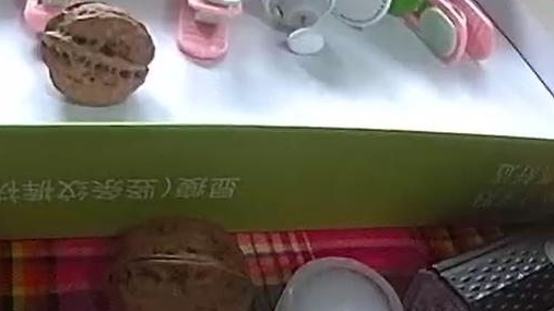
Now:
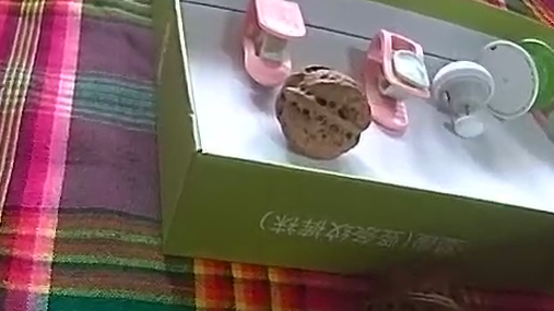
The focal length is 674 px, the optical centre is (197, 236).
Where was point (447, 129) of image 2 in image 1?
[281, 48]
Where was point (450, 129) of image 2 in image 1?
[285, 47]
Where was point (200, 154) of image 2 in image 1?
out of view
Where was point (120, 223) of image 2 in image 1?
out of view
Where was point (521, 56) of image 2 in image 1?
out of view
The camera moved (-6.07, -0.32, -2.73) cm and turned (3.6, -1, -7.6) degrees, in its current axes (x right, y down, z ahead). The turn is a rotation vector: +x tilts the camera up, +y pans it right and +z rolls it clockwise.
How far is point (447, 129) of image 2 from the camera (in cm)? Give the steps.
Match in image 1: (281, 48)
Lens distortion: too large to triangulate
Depth by eye ≈ 26.0 cm
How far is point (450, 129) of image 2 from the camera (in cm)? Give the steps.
Match in image 1: (285, 47)
Lens distortion: too large to triangulate
Depth by eye ≈ 26.1 cm
